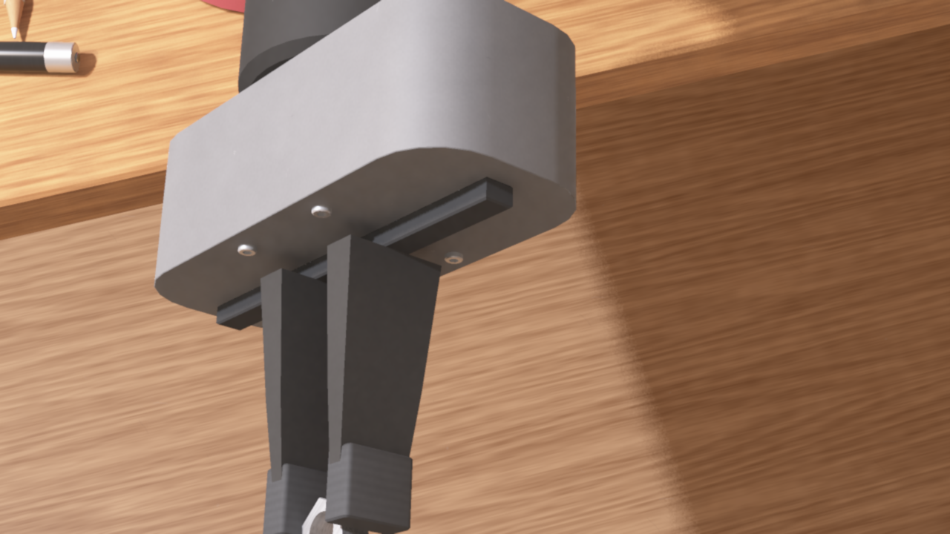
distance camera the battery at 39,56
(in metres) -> ~0.718 metres.
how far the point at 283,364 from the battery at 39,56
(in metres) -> ~0.376 metres.
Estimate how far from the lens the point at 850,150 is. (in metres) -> ~1.722 metres.
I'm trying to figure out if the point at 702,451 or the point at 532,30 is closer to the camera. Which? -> The point at 532,30.
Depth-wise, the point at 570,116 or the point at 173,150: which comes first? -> The point at 570,116.
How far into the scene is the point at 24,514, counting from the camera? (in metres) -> ~1.533 metres.
